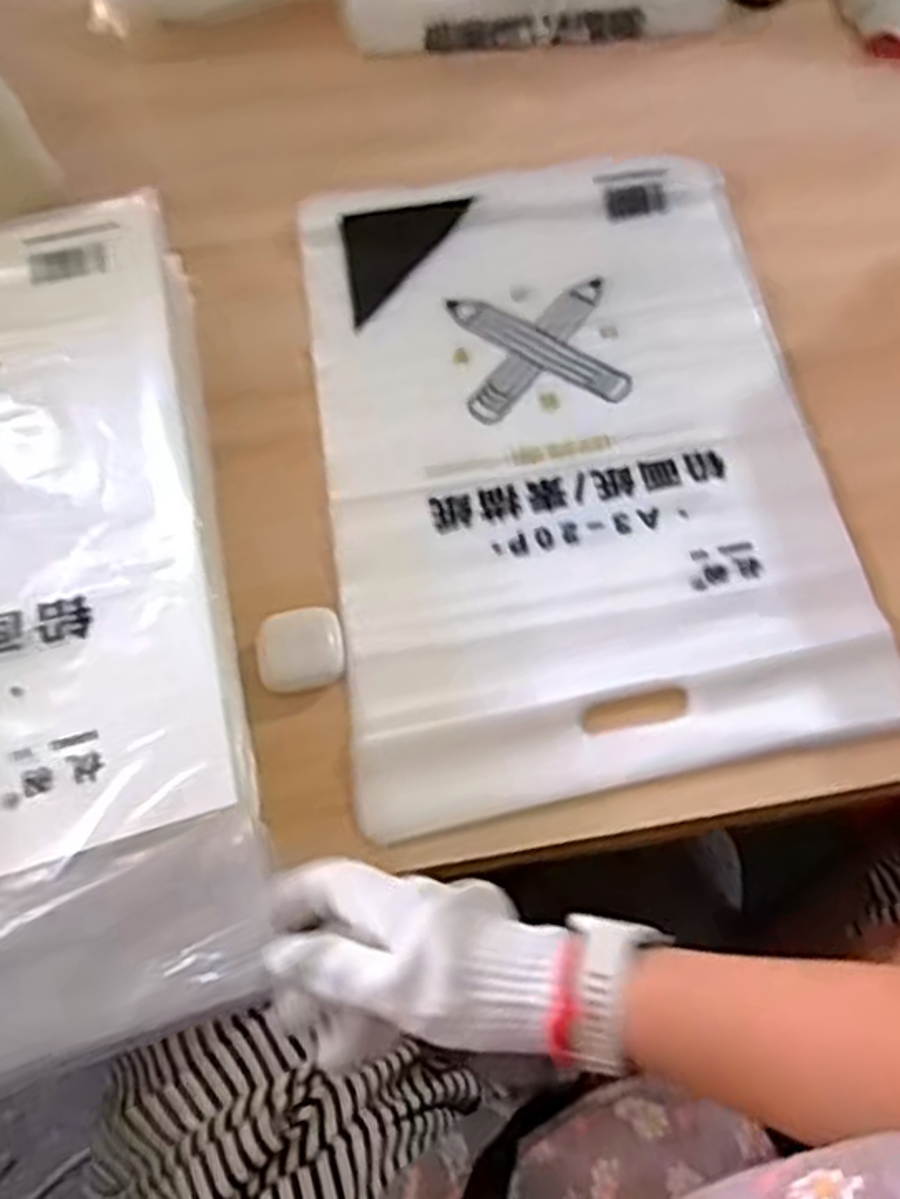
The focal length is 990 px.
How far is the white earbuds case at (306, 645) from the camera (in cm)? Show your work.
Opposite edges: (254, 649), (345, 649)
Physical span ≈ 5.4 cm
Apparent span = 345 - 254 = 91 px
Depth = focal length · physical span / apparent span = 990 · 5.4 / 91 = 58.7 cm
